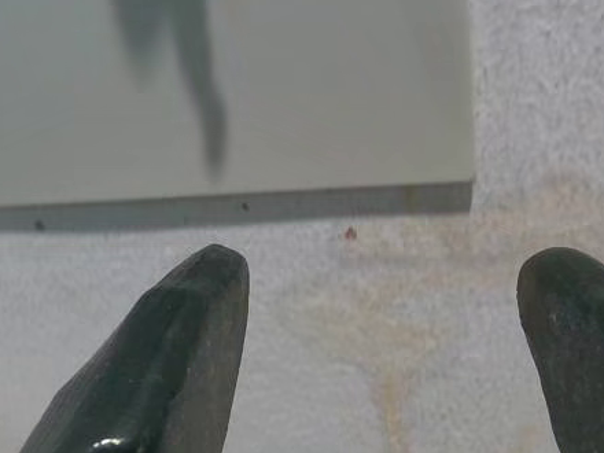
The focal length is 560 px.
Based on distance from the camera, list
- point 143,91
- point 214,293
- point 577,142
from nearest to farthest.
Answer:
point 214,293 < point 577,142 < point 143,91

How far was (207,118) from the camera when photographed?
0.15m

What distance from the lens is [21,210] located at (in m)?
0.20

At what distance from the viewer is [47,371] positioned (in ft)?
0.76

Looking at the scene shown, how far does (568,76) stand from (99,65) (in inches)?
4.78

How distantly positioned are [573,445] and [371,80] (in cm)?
9.1

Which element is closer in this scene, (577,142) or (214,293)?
(214,293)

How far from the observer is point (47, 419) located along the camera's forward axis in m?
0.06

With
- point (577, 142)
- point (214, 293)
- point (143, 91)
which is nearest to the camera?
point (214, 293)

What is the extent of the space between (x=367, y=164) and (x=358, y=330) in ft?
0.18

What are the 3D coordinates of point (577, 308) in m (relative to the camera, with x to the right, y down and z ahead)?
(0.039, 0.011, 0.076)

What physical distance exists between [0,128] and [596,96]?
0.17 m

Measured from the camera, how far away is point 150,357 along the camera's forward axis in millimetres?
66

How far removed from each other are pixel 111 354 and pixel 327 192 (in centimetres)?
9.6

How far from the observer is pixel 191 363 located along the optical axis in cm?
6.7

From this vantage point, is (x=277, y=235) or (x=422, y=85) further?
(x=277, y=235)

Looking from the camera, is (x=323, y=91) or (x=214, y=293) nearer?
(x=214, y=293)

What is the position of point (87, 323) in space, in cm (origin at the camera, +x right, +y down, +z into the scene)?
(-7.9, 3.6, 21.1)

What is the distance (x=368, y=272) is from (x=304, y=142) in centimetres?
4.3

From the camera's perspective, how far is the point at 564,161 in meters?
0.13

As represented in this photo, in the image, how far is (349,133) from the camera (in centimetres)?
14.4

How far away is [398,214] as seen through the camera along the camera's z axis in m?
0.15

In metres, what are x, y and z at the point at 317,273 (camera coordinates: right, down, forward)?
(0.005, 0.014, 0.169)
